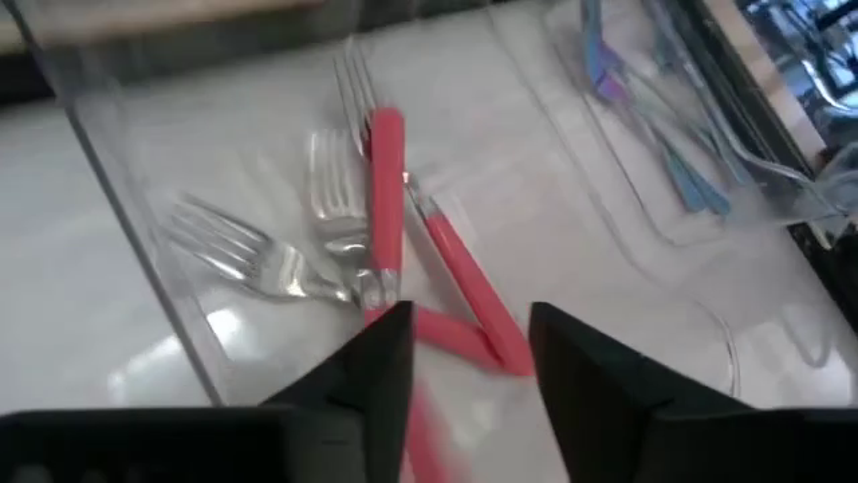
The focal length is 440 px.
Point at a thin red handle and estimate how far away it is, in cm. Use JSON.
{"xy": [496, 319], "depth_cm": 24.1}
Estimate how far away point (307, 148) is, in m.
0.260
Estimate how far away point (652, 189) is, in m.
0.360
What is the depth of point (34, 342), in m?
0.180
